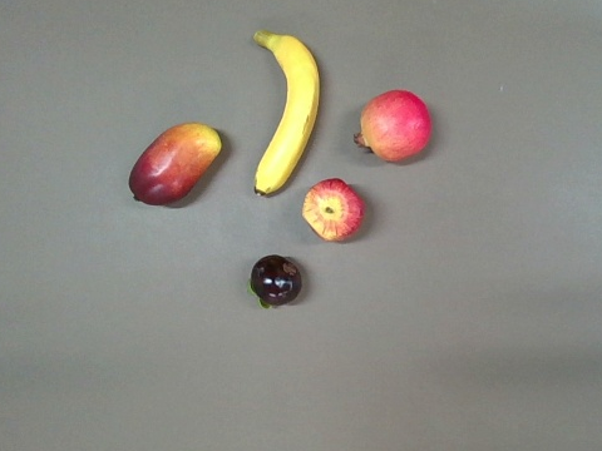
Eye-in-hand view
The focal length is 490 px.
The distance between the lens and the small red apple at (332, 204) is 536 millimetres.
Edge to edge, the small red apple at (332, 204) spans 68 millimetres.
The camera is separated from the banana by 550 millimetres.
